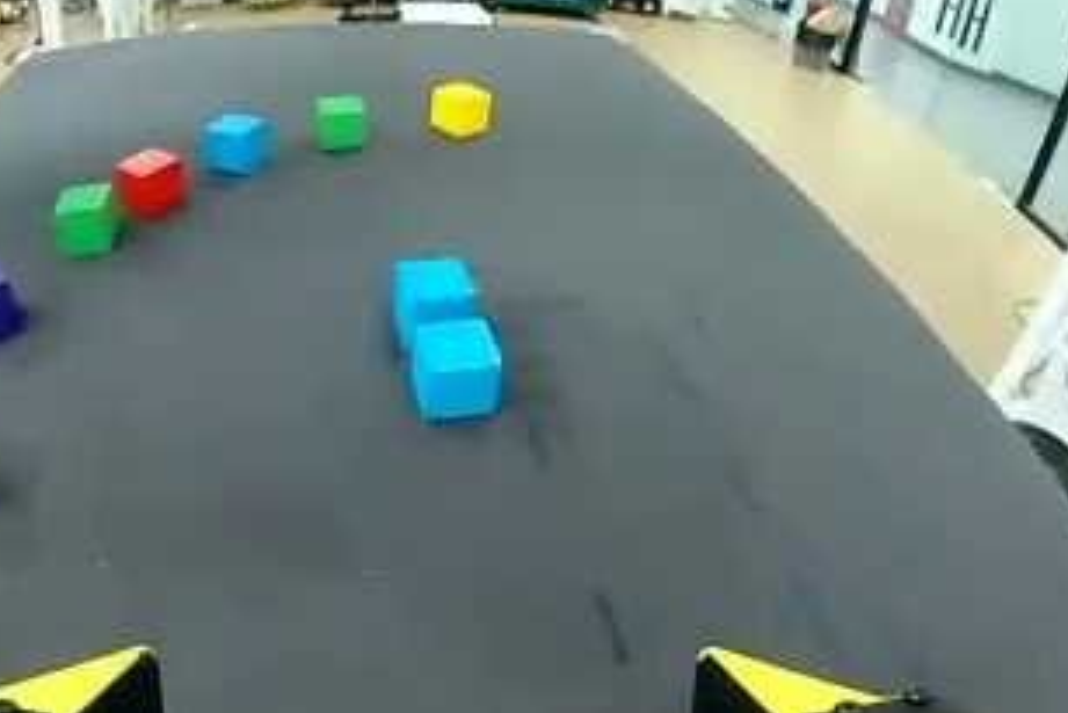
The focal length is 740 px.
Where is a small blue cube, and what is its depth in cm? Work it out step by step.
Pixel: (457, 356)
Opposite edges: (451, 320), (462, 420)
Span in the image = sqrt((462 - 451)**2 + (420 - 320)**2) = 101 px
Physical span ~ 4.1 cm
Distance from the camera = focal length * physical span / span in the image = 740 * 4.1 / 101 = 30.0 cm
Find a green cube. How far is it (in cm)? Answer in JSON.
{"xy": [88, 217], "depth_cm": 35.8}
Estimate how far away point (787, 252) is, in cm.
44.6
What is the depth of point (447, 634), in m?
0.23
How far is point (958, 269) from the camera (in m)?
2.10
